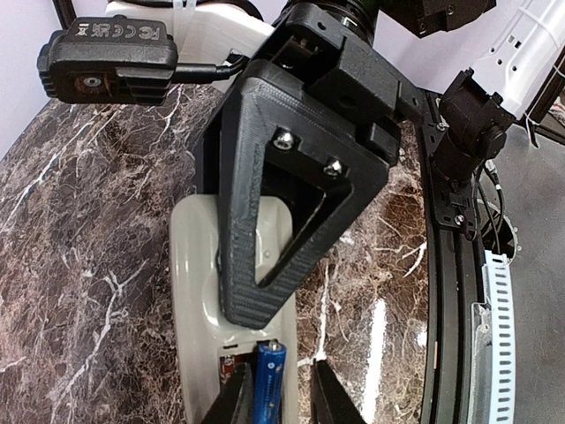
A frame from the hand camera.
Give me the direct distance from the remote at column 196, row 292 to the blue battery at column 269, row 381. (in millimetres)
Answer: The distance separating the remote at column 196, row 292 and the blue battery at column 269, row 381 is roughly 41 mm.
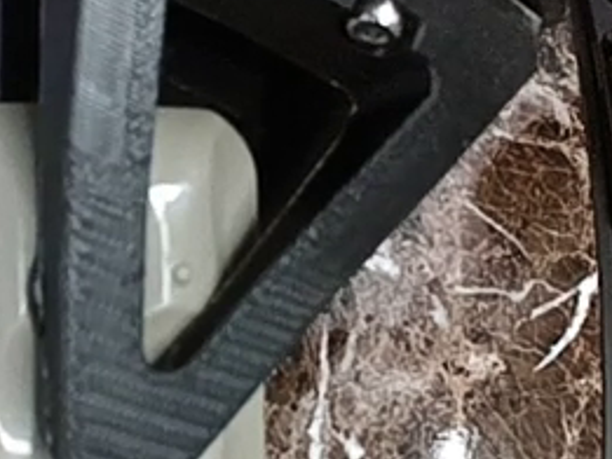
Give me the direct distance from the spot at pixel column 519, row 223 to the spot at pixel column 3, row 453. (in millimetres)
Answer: The distance separating the spot at pixel column 519, row 223 and the spot at pixel column 3, row 453 is roughly 291 mm.
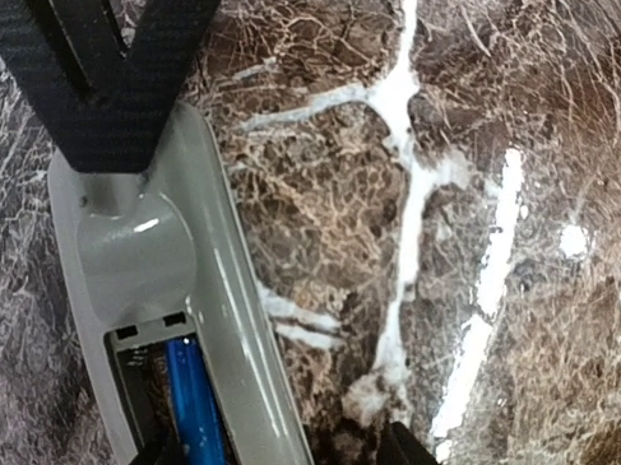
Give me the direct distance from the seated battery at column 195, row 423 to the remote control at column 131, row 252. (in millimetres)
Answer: The distance separating the seated battery at column 195, row 423 and the remote control at column 131, row 252 is roughly 42 mm.
